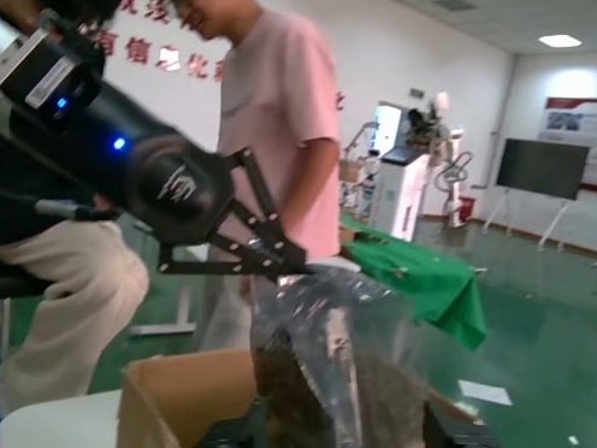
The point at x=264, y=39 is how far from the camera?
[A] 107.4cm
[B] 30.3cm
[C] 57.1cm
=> A
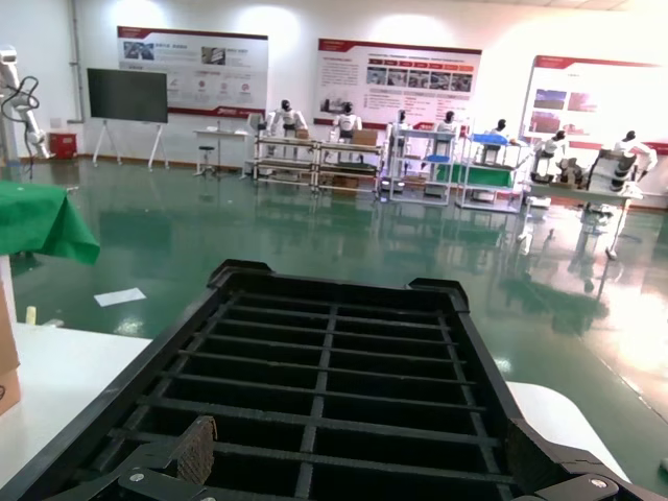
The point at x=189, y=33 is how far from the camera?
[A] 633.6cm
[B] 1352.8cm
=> A
